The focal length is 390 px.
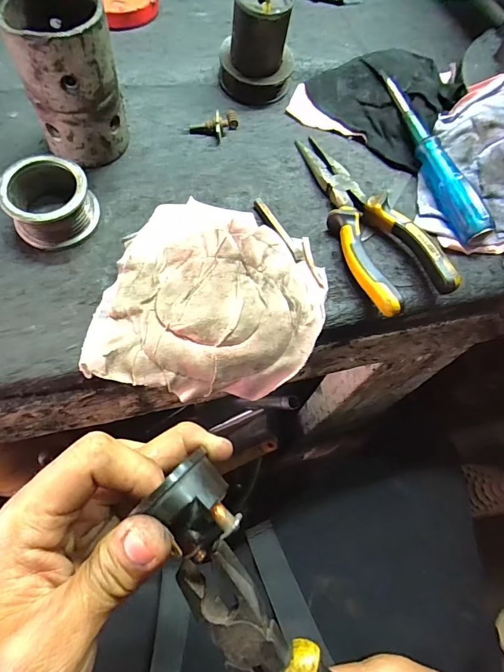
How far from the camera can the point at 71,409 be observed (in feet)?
0.970

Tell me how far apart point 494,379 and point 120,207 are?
1.082 meters

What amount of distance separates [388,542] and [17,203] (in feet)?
1.597

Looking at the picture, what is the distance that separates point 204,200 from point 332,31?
0.992 feet

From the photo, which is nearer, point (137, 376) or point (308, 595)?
point (137, 376)

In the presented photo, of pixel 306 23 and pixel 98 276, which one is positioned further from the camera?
pixel 306 23

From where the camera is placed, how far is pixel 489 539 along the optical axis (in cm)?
110.8

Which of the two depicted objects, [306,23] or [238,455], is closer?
[306,23]

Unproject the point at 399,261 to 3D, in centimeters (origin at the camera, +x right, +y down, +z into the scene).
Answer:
(12.1, -6.1, 32.1)

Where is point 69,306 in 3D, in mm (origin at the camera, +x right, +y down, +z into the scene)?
(-134, -22, 288)

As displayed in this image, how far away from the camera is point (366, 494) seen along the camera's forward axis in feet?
1.645

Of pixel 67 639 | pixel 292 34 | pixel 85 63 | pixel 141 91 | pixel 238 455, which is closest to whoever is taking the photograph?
pixel 67 639

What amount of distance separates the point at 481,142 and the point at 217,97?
25.1 cm

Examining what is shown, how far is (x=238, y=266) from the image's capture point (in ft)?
0.982

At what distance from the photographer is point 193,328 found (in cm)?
26.6

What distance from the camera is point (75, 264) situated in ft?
0.997

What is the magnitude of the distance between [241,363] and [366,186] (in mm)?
209

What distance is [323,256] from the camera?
12.63 inches

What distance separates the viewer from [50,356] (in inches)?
10.46

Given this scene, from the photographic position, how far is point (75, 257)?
0.307 meters

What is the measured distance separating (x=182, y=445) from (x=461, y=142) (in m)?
0.358

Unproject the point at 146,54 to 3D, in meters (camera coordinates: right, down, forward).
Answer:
(-0.109, -0.289, 0.404)

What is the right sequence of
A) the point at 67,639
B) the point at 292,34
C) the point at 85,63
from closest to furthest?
the point at 67,639, the point at 85,63, the point at 292,34
